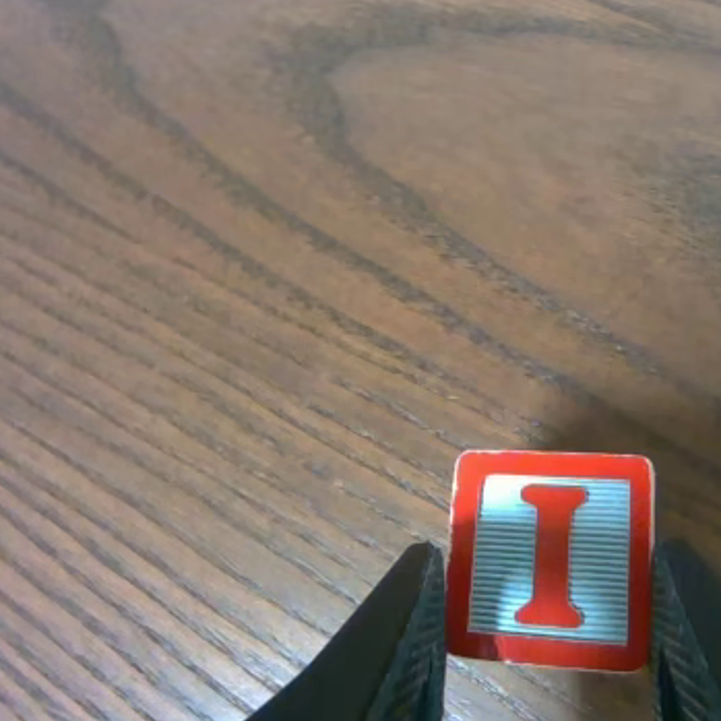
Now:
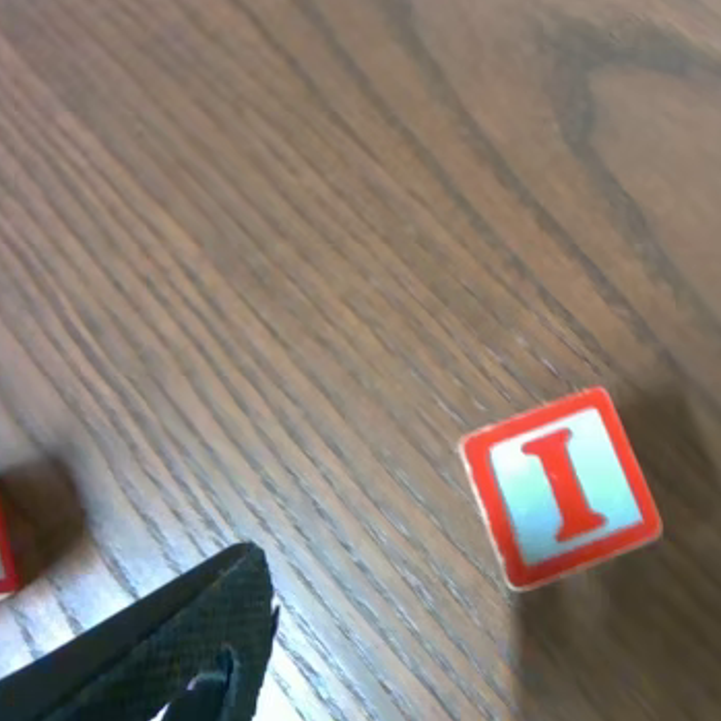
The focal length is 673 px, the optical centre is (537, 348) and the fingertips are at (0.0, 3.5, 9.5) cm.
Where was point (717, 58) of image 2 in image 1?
[457, 12]
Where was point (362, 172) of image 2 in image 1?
[122, 257]
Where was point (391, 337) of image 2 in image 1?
[188, 419]
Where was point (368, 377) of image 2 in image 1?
[174, 470]
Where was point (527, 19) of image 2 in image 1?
[255, 45]
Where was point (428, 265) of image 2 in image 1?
[210, 329]
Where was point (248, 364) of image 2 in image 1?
[45, 500]
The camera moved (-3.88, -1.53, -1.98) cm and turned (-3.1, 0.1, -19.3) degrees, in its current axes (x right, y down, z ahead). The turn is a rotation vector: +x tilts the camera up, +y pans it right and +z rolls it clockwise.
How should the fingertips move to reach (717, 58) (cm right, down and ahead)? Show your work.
Same point in image 1: (457, 12)
Lens distortion: small
Without the rotation = (457, 12) rotated by (3.1, -0.1, 19.3) degrees = (579, -42)
Parallax in x = 579 - 717 = -138 px
Pixels from centre = 579 - 537 = 42 px
Depth = (focal length · move right - pixels from centre · move ahead) / parallax = (673 · (-3.88) - 42 · (-1.98)) / (-138) = (-2611.24 - (-83.16)) / (-138) = -2528.08 / (-138) = 18.3 cm
Right of the camera = (x - centre x) · depth / focal length = (717 - 537) · 18.3 / 673 = 4.9 cm
Down from the camera = (y - centre y) · depth / focal length = (58 - 348) · 18.3 / 673 = -7.9 cm
From the fingertips = (right, down, depth) - fingertips = (4.9, -7.9, 18.3) - (0.0, 3.5, 9.5) = (4.9, -11.4, 8.8) cm
Would the fingertips close on that exact spot? no
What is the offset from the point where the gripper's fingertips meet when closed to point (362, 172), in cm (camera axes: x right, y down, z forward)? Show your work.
Same point in image 1: (122, 257)
Lens distortion: small
Without the rotation = (122, 257) rotated by (3.1, -0.1, 19.3) degrees = (175, 85)
Parallax in x = 175 - 362 = -187 px
Pixels from centre = 175 - 537 = -362 px
Depth = (focal length · move right - pixels from centre · move ahead) / parallax = (673 · (-3.88) - (-362) · (-1.98)) / (-187) = (-2611.24 - 716.76) / (-187) = -3328 / (-187) = 17.8 cm
Right of the camera = (x - centre x) · depth / focal length = (362 - 537) · 17.8 / 673 = -4.6 cm
Down from the camera = (y - centre y) · depth / focal length = (172 - 348) · 17.8 / 673 = -4.7 cm
From the fingertips = (right, down, depth) - fingertips = (-4.6, -4.7, 17.8) - (0.0, 3.5, 9.5) = (-4.6, -8.2, 8.3) cm
Would the fingertips close on that exact spot? no
